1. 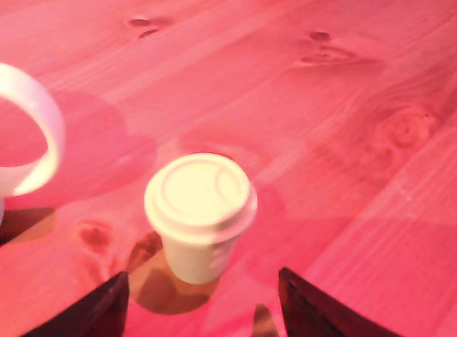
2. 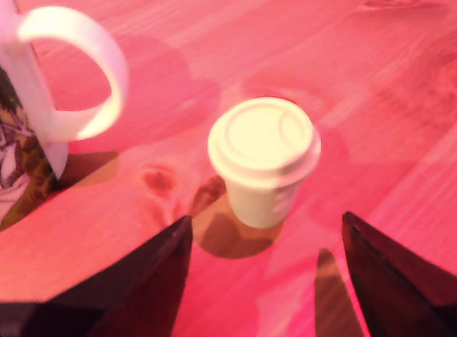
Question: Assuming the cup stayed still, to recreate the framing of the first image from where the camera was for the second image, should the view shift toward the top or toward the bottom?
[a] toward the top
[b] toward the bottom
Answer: [a]

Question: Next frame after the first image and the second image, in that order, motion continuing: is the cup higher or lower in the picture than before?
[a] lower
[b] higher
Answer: [b]

